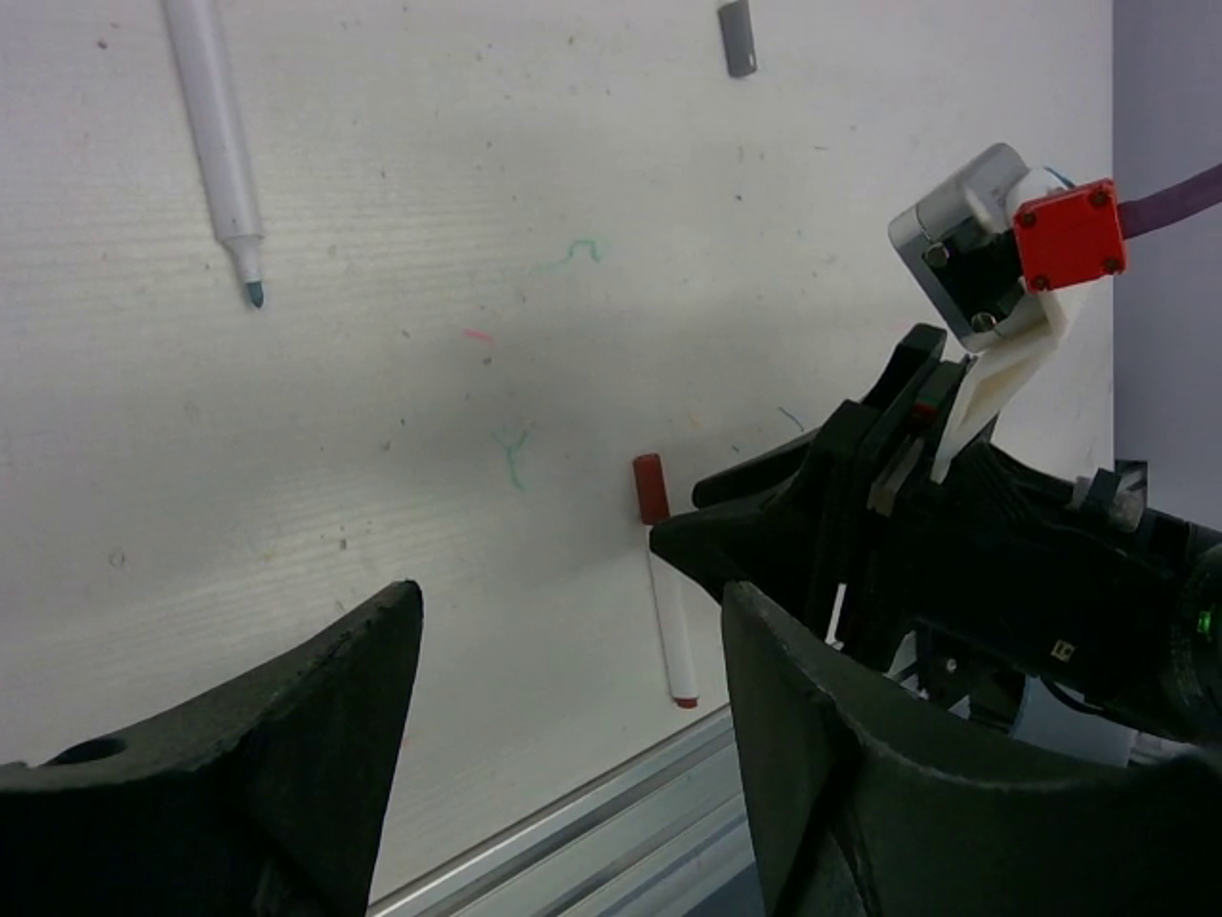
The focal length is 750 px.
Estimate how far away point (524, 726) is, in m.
0.30
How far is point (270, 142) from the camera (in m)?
0.23
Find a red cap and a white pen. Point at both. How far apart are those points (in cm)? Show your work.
Red cap: pixel (646, 467), depth ≈ 32.9 cm
White pen: pixel (197, 37), depth ≈ 21.6 cm
Gap across the image ≈ 18.5 cm
Depth gap = 32.9 − 21.6 = 11.3 cm
Distance = √(gap across the image² + depth gap²) = √(18.5² + 11.3²) = 21.7 cm
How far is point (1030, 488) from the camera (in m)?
0.20
